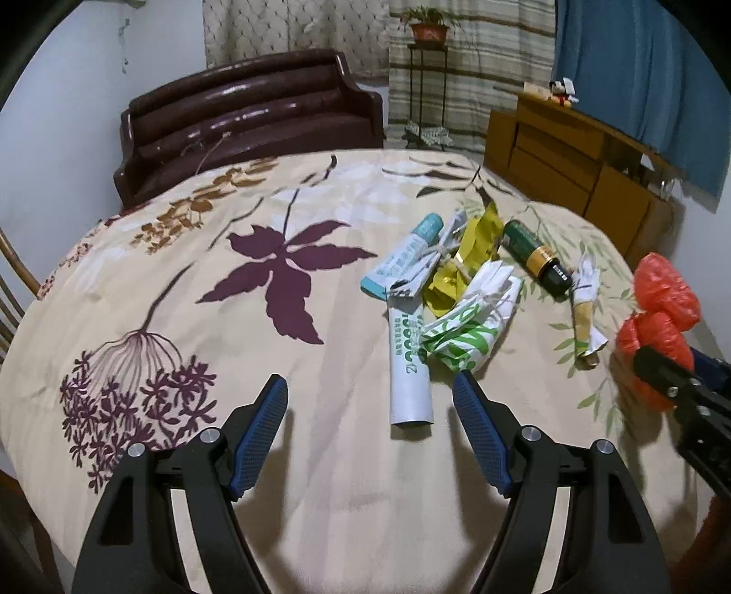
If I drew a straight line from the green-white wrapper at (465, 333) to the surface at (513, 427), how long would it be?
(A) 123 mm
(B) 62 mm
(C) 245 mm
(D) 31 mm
(B)
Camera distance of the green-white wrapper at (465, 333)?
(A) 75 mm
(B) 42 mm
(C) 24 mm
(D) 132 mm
(D)
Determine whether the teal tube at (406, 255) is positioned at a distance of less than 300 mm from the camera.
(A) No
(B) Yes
(B)
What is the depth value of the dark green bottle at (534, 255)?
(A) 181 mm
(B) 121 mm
(A)
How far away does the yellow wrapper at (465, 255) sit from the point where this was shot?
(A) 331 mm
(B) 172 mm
(B)
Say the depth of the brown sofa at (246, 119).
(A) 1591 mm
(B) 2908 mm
(A)
